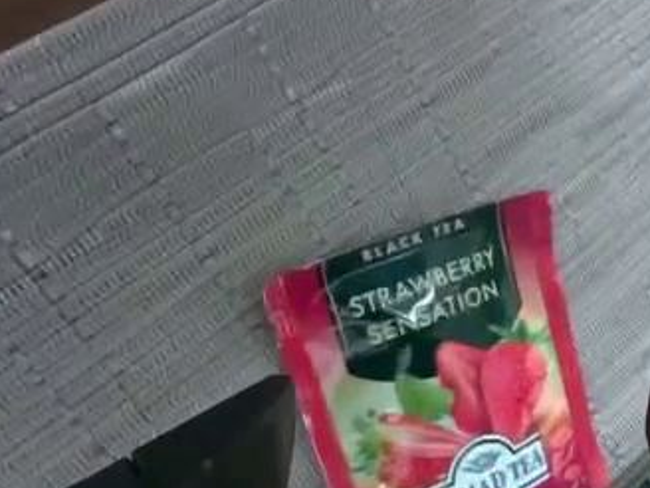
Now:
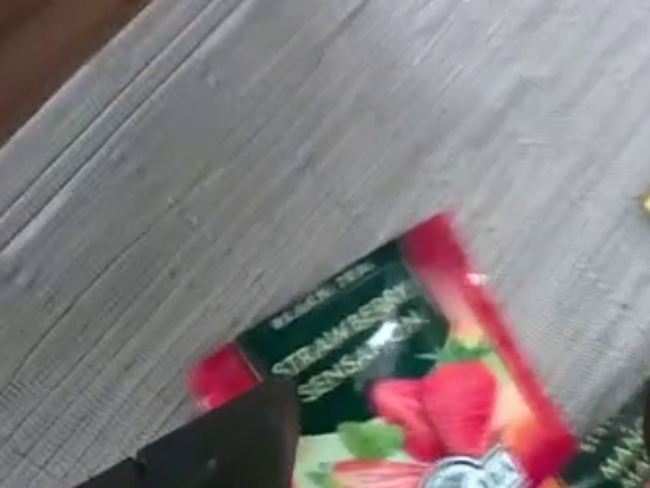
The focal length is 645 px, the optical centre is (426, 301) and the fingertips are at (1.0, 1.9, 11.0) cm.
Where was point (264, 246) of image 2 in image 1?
[371, 173]
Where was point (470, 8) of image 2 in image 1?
[618, 1]
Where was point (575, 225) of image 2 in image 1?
out of view
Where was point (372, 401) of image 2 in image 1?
[434, 360]
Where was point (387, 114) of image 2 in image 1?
[517, 78]
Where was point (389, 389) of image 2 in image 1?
[453, 352]
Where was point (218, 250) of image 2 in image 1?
[326, 163]
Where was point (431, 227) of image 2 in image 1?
[531, 201]
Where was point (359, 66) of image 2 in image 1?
[506, 22]
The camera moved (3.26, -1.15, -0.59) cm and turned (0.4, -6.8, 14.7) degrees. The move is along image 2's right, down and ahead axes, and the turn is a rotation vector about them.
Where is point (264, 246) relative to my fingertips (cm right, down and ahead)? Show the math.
Same point in image 1: (371, 173)
Lens distortion: small
Corrected for the turn = (371, 173) rotated by (-0.4, 6.8, -14.7) degrees = (417, 187)
Shift in x = 417 - 264 = 153 px
Pixels from centre = 417 - 426 = -9 px
Depth = (focal length * move right - pixels from centre * move ahead) / shift = (645 * 3.26 - (-9) * (-0.59)) / 153 = (2102.7 - 5.31) / 153 = 2097.39 / 153 = 13.7 cm
Right of the camera = (x - centre x) * depth / focal length = (264 - 426) * 13.7 / 645 = -3.4 cm
Down from the camera = (y - centre y) * depth / focal length = (246 - 301) * 13.7 / 645 = -1.2 cm
From the fingertips = (right, down, depth) - fingertips = (-3.4, -1.2, 13.7) - (1.0, 1.9, 11.0) = (-4.4, -3.1, 2.7) cm
Between the fingers? no
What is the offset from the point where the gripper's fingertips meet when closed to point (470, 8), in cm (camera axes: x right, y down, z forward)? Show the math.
Same point in image 1: (618, 1)
Lens distortion: small
Corrected for the turn = (618, 1) rotated by (-0.4, 6.8, -14.7) degrees = (617, -54)
Shift in x = 617 - 470 = 147 px
Pixels from centre = 617 - 426 = 191 px
Depth = (focal length * move right - pixels from centre * move ahead) / shift = (645 * 3.26 - 191 * (-0.59)) / 147 = (2102.7 - (-112.69)) / 147 = 2215.39 / 147 = 15.1 cm
Right of the camera = (x - centre x) * depth / focal length = (470 - 426) * 15.1 / 645 = 1.0 cm
Down from the camera = (y - centre y) * depth / focal length = (8 - 301) * 15.1 / 645 = -6.9 cm
From the fingertips = (right, down, depth) - fingertips = (1.0, -6.9, 15.1) - (1.0, 1.9, 11.0) = (0.0, -8.8, 4.1) cm
Between the fingers? no
